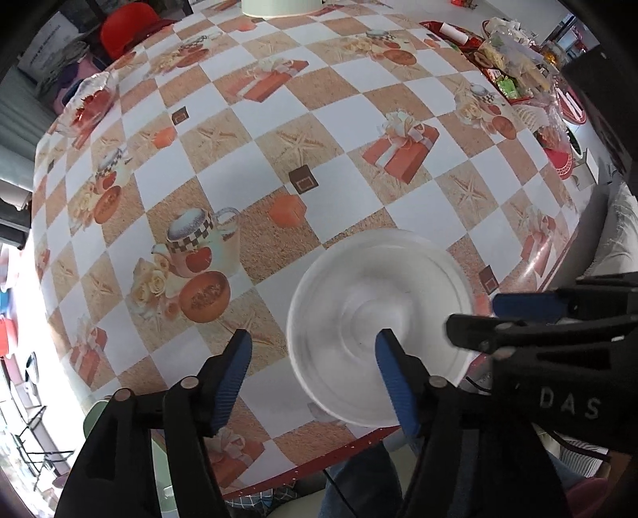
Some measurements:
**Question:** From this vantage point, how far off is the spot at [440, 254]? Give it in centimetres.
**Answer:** 15 centimetres

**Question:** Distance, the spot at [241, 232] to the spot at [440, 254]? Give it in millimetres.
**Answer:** 156 millimetres

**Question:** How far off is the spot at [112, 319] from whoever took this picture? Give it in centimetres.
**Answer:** 19 centimetres

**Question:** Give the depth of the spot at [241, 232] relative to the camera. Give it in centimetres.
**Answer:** 20 centimetres

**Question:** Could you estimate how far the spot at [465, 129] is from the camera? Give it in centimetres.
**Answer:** 21 centimetres

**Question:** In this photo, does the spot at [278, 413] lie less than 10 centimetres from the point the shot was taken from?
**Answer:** No

